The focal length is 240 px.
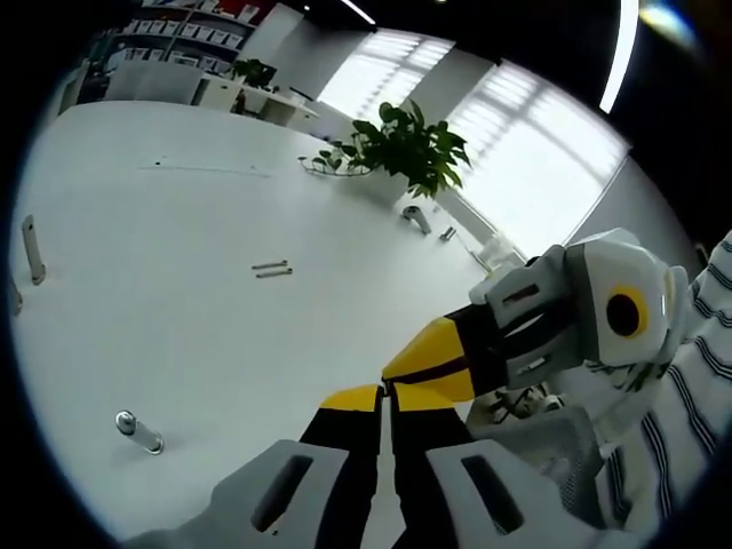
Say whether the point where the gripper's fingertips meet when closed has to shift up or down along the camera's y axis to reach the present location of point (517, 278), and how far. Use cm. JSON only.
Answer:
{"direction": "up", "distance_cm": 5.9}

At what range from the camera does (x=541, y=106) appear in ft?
5.163

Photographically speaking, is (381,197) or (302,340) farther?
(381,197)

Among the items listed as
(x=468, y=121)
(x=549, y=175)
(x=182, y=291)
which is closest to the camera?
(x=182, y=291)

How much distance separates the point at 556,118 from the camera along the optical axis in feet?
5.010

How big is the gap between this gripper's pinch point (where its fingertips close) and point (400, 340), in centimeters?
21.9

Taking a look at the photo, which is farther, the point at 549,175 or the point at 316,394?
the point at 549,175

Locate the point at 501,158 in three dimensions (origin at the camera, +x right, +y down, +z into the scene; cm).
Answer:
(117.2, -118.4, 194.4)

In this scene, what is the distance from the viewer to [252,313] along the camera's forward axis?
0.216 meters

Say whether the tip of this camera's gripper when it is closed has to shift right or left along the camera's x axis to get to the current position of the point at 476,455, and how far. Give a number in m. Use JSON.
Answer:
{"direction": "right", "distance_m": 0.023}

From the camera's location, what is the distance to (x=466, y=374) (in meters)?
0.119

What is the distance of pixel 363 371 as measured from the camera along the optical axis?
0.252m

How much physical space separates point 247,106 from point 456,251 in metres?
3.769

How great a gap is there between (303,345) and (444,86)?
2.992m

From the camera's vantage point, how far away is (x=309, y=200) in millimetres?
479

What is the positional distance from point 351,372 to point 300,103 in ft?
11.822

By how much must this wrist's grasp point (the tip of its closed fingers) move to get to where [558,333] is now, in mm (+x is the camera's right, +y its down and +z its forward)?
(105, -26, 2)

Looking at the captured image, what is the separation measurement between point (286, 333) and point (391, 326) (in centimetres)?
16.0

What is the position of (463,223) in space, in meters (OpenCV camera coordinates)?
(0.801, -0.547, 2.221)

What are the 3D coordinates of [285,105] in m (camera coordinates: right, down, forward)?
(-1.241, -2.257, 2.369)

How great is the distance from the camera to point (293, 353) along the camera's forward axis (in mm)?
215

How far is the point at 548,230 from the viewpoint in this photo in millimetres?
1849

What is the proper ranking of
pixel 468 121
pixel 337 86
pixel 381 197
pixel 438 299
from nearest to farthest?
pixel 438 299 → pixel 381 197 → pixel 468 121 → pixel 337 86

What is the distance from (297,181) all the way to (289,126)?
8.779 ft

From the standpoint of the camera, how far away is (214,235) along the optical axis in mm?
249

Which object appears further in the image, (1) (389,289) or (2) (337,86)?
(2) (337,86)

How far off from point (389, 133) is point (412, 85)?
2.549 meters
